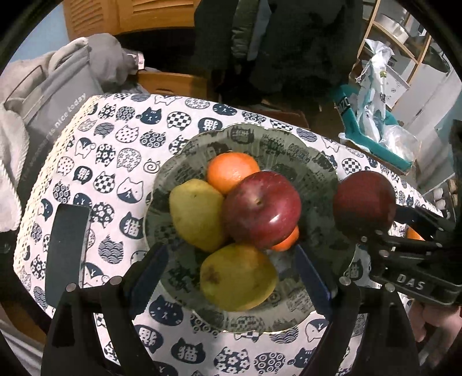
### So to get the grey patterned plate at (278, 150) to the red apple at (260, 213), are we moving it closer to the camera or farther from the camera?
closer

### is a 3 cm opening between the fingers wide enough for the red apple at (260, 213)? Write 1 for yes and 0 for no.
0

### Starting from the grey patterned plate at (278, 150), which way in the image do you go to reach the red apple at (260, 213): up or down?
down

